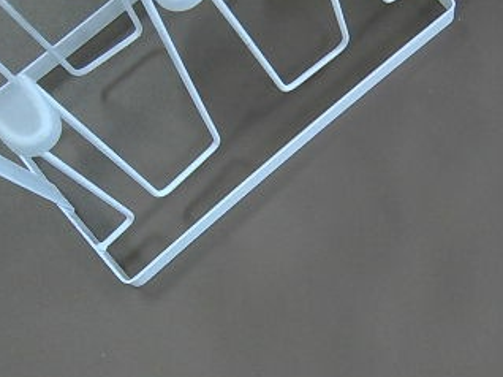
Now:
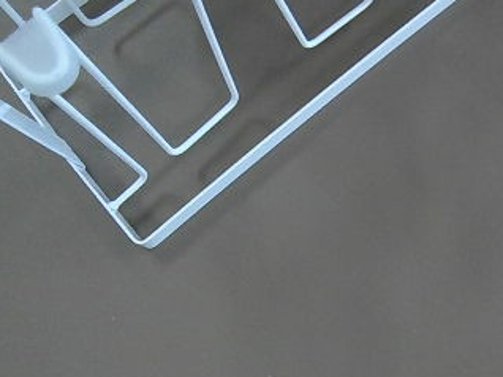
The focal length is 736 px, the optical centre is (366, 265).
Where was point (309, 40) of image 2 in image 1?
[286, 84]
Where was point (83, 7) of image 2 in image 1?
[69, 57]
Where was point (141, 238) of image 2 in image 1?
[129, 277]
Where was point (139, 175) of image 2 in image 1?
[126, 216]
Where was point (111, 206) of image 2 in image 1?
[100, 247]
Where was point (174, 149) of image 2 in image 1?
[159, 191]
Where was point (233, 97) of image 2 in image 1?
[214, 140]
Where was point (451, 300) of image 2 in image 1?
[429, 329]
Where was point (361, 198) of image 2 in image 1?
[340, 234]
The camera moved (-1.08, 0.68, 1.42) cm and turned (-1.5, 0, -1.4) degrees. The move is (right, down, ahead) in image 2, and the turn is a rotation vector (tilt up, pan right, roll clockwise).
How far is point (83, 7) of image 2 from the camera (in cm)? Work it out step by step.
Match in image 1: (69, 57)
Lens distortion: small
Without the rotation = (69, 57) rotated by (1.5, 0, 1.4) degrees = (72, 29)
Parallax in y = 29 - 7 = 22 px
Pixels from centre = 29 - 265 = -236 px
Depth = (focal length * move down - pixels from centre * move ahead) / parallax = (736 * 0.68 - (-236) * 1.42) / 22 = (500.48 - (-335.12)) / 22 = 835.6 / 22 = 38.0 cm
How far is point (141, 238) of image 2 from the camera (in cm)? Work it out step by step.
Match in image 1: (129, 277)
Lens distortion: small
Without the rotation = (129, 277) rotated by (1.5, 0, 1.4) degrees = (129, 252)
Parallax in y = 252 - 238 = 14 px
Pixels from centre = 252 - 265 = -13 px
Depth = (focal length * move down - pixels from centre * move ahead) / parallax = (736 * 0.68 - (-13) * 1.42) / 14 = (500.48 - (-18.46)) / 14 = 518.94 / 14 = 37.1 cm
